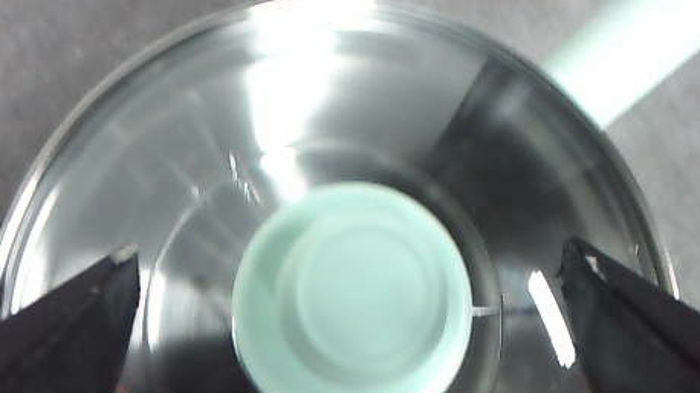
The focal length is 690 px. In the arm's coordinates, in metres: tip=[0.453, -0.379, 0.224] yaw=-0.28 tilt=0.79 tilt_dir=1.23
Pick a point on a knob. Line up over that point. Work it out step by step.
Knob: pixel (355, 308)
Spot straight below the gripper: (357, 263)
Gap right in the image ≈ -0.001 m
Gap up in the image ≈ -0.008 m
Image right, in the arm's axes = (cos(yaw), sin(yaw)) = (cos(-0.28), sin(-0.28)) = (0.961, -0.276)
Image up, in the arm's axes = (-sin(yaw), cos(yaw)) = (0.276, 0.961)
Move = gap right * image right + gap up * image up = -0.001 * (0.961, -0.276) + (-0.008) * (0.276, 0.961) = (-0.003, -0.007) m
New position = tip + move = (0.453, -0.379) + (-0.003, -0.007) = (0.450, -0.386) m
Distance to move = sqrt((-0.003)^2 + (-0.007)^2) = 0.008 m
Already lined up (within 0.02 m)? 0.008 < 0.02, so yes
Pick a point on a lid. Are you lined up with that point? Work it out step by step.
Lid: pixel (297, 98)
Spot straight below the gripper: (357, 263)
Gap right in the image ≈ -0.014 m
Gap up in the image ≈ 0.056 m
Image right, in the arm's axes = (cos(yaw), sin(yaw)) = (cos(-0.28), sin(-0.28)) = (0.961, -0.276)
Image up, in the arm's axes = (-sin(yaw), cos(yaw)) = (0.276, 0.961)
Move = gap right * image right + gap up * image up = -0.014 * (0.961, -0.276) + 0.056 * (0.276, 0.961) = (0.002, 0.058) m
New position = tip + move = (0.453, -0.379) + (0.002, 0.058) = (0.455, -0.321) m
Distance to move = sqrt(0.002^2 + 0.058^2) = 0.058 m
Lined up (within 0.02 m)? 0.058 >= 0.02, so no
